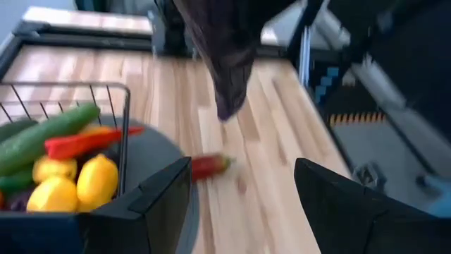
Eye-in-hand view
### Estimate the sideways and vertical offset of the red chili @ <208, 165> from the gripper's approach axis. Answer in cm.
left: 4.3 / down: 14.3

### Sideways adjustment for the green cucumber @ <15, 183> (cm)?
left: 30.5

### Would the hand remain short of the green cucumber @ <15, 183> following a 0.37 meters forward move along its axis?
Nope

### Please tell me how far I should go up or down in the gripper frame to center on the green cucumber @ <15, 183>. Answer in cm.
down: 12.2

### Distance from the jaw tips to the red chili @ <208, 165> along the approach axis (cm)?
26.2

